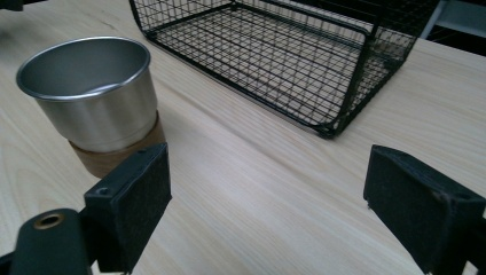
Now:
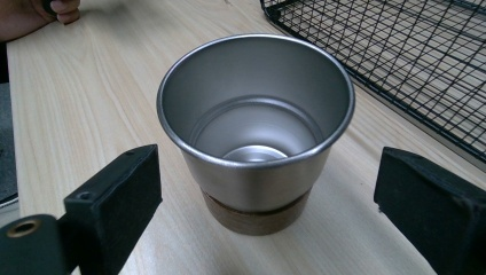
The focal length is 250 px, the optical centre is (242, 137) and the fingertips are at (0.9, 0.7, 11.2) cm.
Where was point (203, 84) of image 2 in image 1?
[66, 73]
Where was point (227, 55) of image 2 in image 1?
[82, 52]
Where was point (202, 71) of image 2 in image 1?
[61, 63]
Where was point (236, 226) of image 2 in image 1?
[102, 170]
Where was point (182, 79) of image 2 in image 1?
[43, 68]
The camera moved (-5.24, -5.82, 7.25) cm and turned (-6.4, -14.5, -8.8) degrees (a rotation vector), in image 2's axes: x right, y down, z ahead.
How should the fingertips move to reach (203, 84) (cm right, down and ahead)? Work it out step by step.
Same point in image 1: (66, 73)
Lens distortion: small
Corrected for the turn = (66, 73) rotated by (6.4, 14.5, 8.8) degrees = (155, 33)
Shift in y = 33 - 84 = -51 px
Pixels from centre = 33 - 137 = -104 px
Depth = (focal length * move down - pixels from centre * move ahead) / shift = (250 * (-5.82) - (-104) * 7.25) / (-51) = (-1455 - (-754)) / (-51) = -701 / (-51) = 13.7 cm
Right of the camera = (x - centre x) * depth / focal length = (203 - 242) * 13.7 / 250 = -2.1 cm
Down from the camera = (y - centre y) * depth / focal length = (84 - 137) * 13.7 / 250 = -2.9 cm
From the fingertips = (right, down, depth) - fingertips = (-2.1, -2.9, 13.7) - (0.9, 0.7, 11.2) = (-3.0, -3.6, 2.5) cm
Between the fingers? no
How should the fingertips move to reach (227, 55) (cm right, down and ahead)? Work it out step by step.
Same point in image 1: (82, 52)
Lens distortion: small
Corrected for the turn = (82, 52) rotated by (6.4, 14.5, 8.8) degrees = (170, 13)
Shift in x = 170 - 227 = -57 px
Pixels from centre = 170 - 242 = -72 px
Depth = (focal length * move right - pixels from centre * move ahead) / shift = (250 * (-5.24) - (-72) * 7.25) / (-57) = (-1310 - (-522)) / (-57) = -788 / (-57) = 13.8 cm
Right of the camera = (x - centre x) * depth / focal length = (227 - 242) * 13.8 / 250 = -0.8 cm
Down from the camera = (y - centre y) * depth / focal length = (55 - 137) * 13.8 / 250 = -4.5 cm
From the fingertips = (right, down, depth) - fingertips = (-0.8, -4.5, 13.8) - (0.9, 0.7, 11.2) = (-1.7, -5.2, 2.6) cm
Between the fingers? no
